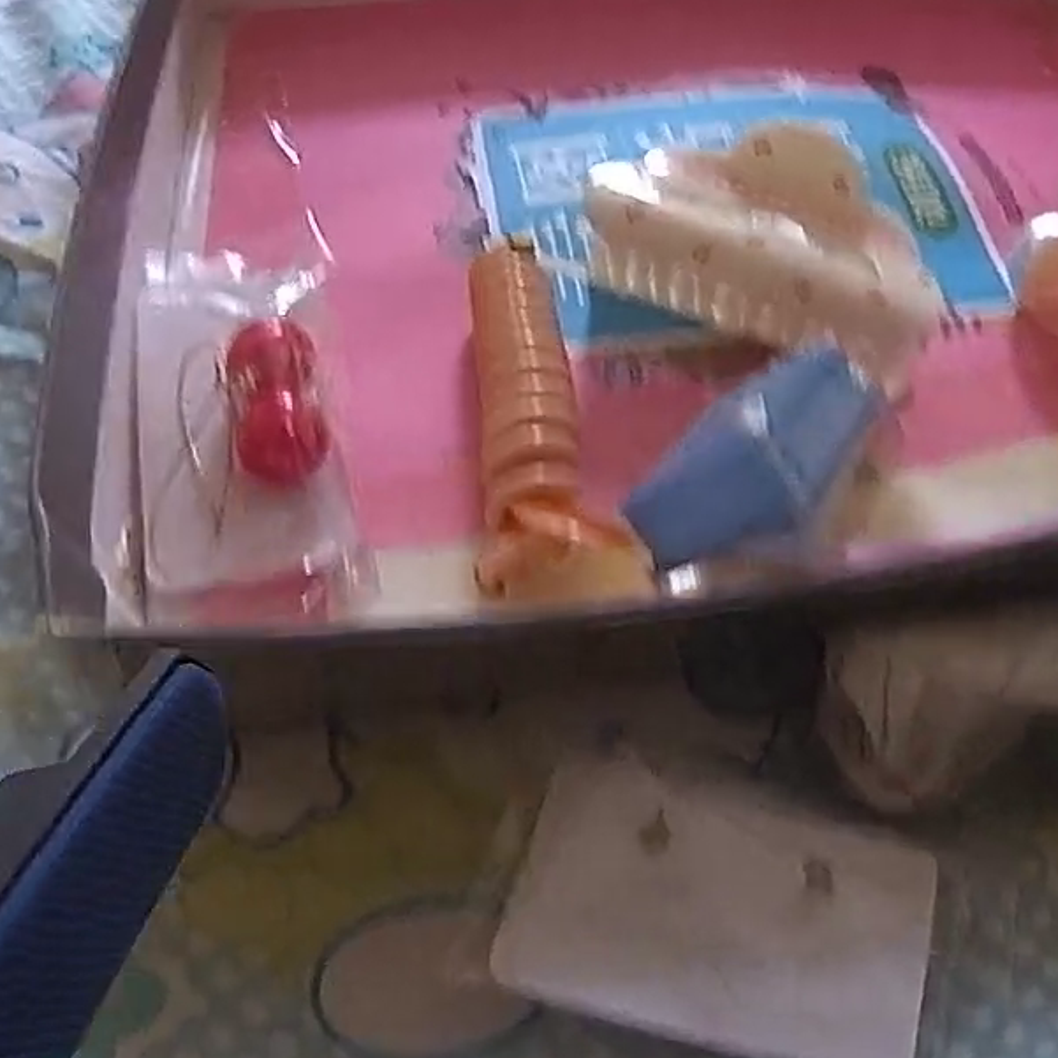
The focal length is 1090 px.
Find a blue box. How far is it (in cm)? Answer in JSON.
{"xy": [757, 460], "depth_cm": 16.2}
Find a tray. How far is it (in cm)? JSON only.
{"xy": [95, 231], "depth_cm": 19.1}
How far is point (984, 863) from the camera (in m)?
0.162
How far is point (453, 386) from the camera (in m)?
0.213
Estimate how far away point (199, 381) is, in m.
0.190
